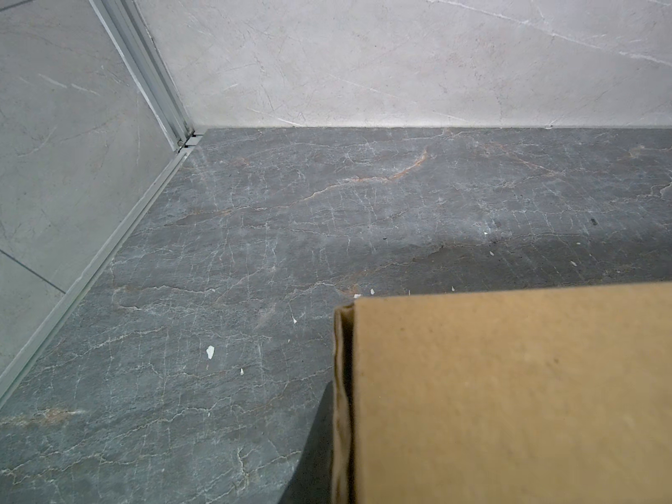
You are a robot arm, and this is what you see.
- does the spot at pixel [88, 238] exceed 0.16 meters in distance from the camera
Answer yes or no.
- Yes.
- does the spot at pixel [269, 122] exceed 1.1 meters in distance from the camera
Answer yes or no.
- No.
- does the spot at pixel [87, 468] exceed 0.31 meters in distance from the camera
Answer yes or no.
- No.
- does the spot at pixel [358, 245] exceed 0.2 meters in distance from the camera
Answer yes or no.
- Yes.
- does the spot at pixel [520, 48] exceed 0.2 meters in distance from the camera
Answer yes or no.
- Yes.
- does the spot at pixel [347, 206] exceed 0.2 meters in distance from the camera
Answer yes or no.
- Yes.
